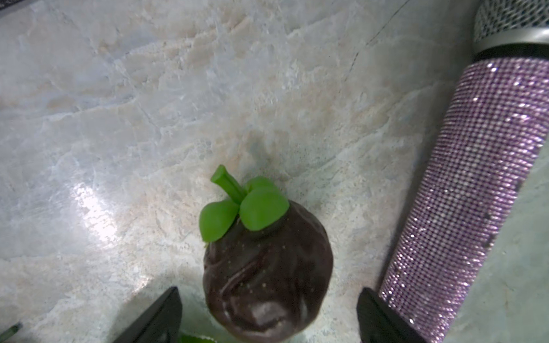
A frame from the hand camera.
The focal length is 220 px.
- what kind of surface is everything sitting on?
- it's a pale, grey-beige surface with a marbled, stone-like pattern.
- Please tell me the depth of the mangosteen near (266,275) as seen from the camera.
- Estimated at 8.0 centimeters.
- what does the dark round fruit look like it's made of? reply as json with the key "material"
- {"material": "plastic"}
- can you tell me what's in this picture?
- a dark toy fruit with green leaves and a stem sits on a marbled surface near a sparkly pinkish-purple microphone, with the dark tips of a gripper at the bottom edge.
